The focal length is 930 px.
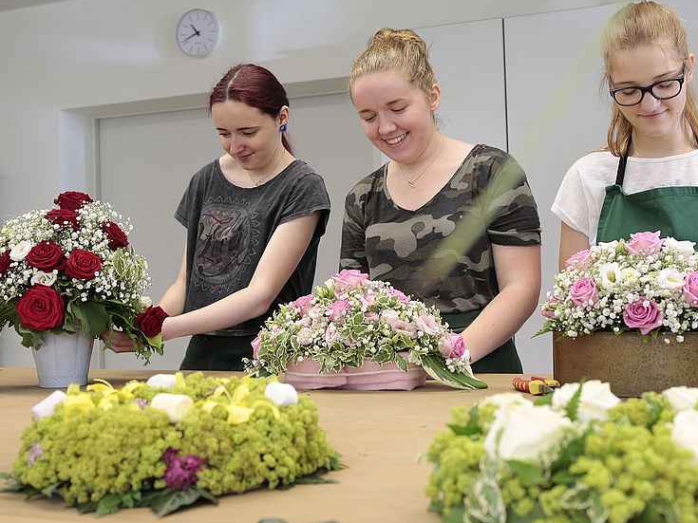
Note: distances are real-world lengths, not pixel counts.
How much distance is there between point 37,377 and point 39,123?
152 inches

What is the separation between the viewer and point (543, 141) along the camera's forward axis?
3.91 metres

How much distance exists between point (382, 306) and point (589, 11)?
9.00 feet

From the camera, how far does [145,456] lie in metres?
0.86

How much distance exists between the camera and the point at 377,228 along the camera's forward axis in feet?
6.90

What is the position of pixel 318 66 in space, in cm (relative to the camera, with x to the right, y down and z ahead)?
(-16, -103, 492)

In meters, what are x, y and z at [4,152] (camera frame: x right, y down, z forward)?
(-2.13, -0.68, 5.81)

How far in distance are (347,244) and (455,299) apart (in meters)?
0.32

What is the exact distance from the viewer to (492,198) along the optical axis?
200 cm

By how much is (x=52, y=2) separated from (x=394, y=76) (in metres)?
4.27

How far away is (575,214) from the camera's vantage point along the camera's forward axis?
203 cm

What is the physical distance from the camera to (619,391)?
4.67ft

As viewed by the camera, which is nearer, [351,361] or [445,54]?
[351,361]

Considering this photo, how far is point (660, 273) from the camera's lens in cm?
141

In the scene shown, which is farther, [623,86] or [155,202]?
[155,202]

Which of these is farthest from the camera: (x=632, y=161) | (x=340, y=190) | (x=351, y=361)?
(x=340, y=190)

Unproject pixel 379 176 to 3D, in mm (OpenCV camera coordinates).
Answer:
(73, -204, 2204)

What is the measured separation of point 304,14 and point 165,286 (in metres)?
1.87

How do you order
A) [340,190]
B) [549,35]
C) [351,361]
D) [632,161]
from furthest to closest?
[340,190]
[549,35]
[632,161]
[351,361]

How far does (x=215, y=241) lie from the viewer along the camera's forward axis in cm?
245

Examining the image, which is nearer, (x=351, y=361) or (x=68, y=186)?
(x=351, y=361)

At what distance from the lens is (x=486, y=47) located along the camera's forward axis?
425cm

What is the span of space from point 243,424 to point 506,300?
1090mm
